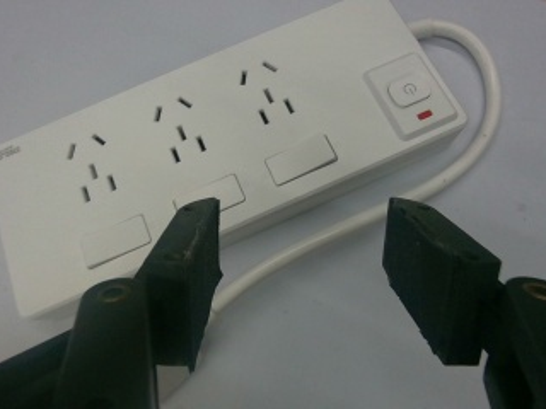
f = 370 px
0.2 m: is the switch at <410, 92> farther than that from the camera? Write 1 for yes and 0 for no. 0
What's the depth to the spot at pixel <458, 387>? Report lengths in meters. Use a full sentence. Seen from the camera, the spot at pixel <458, 387> lies at a depth of 0.158 m.
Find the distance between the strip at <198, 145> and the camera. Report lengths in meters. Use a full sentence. The distance between the lens and the strip at <198, 145> is 0.168 m.
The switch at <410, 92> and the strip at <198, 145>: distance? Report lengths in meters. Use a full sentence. The 3D distance between the switch at <410, 92> and the strip at <198, 145> comes to 0.098 m.
